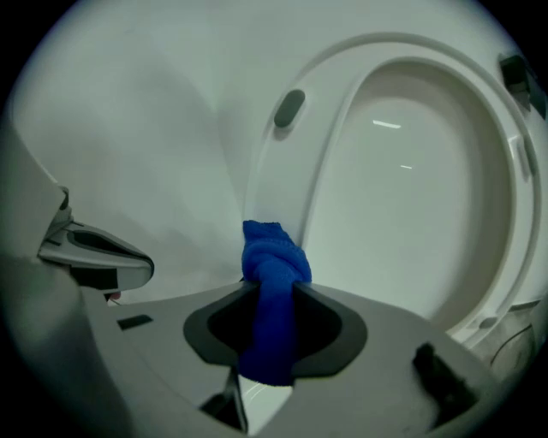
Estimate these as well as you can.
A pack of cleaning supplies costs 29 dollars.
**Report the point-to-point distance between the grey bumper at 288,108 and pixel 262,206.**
The distance is about 101 mm.

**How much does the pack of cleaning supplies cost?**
29 dollars

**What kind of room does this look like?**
A bathroom

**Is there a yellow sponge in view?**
No, there is no yellow sponge in view.

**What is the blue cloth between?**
The gripper's black fingers

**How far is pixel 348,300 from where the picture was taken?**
It's about 61 mm away.

